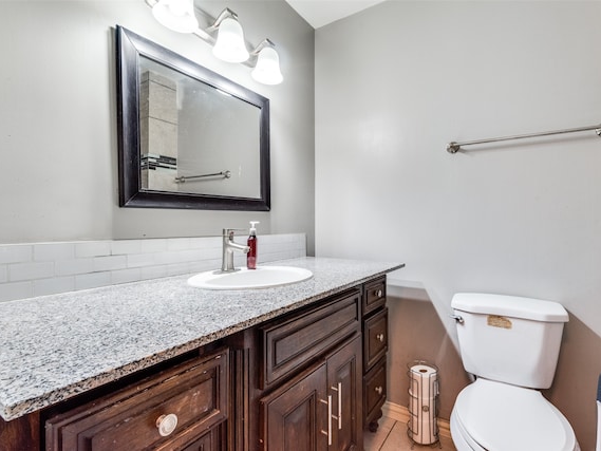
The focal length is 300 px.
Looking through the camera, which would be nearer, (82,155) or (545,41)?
(82,155)

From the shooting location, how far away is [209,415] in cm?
66

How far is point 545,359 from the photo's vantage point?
1.17 meters

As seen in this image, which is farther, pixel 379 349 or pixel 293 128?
pixel 293 128

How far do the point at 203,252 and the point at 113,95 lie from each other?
664mm

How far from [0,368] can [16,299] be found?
0.51 meters

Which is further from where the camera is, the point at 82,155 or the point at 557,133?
the point at 557,133

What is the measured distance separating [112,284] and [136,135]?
528mm

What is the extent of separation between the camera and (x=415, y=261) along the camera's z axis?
1.65m

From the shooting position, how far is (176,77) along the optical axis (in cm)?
126

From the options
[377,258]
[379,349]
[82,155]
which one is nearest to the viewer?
[82,155]

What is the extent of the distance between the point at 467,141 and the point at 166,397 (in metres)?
1.62

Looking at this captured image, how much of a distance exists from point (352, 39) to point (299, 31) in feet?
1.12

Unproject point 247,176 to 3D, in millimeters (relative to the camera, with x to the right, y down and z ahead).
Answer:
(-268, -251, 1579)

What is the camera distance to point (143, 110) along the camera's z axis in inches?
45.2

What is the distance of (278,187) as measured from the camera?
69.9 inches

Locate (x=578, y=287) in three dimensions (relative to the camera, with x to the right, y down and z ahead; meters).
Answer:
(1.20, 0.27, 1.25)

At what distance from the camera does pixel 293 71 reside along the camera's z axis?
1.88 metres

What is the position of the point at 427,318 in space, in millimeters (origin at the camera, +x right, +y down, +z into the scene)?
(693, 506, 1616)

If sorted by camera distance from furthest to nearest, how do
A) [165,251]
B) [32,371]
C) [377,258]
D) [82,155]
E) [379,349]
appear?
[377,258], [379,349], [165,251], [82,155], [32,371]

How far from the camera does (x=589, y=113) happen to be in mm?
1227

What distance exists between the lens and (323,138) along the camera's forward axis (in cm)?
202

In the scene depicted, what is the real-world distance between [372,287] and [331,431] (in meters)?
0.58
